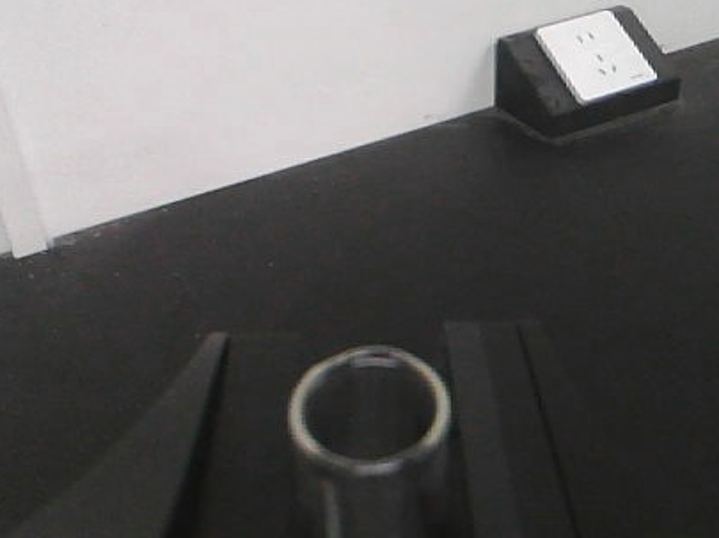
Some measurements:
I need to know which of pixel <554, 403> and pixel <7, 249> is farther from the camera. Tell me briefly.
It's pixel <7, 249>.
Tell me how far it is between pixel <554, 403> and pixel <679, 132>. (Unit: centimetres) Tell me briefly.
Best guess: 71.0 cm.
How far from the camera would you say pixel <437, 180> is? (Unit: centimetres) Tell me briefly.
It's roughly 72.0 cm from the lens.
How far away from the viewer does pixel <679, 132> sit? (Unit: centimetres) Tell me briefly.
About 75.3 cm from the camera.
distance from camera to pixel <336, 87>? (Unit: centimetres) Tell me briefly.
Maybe 74.1 cm.
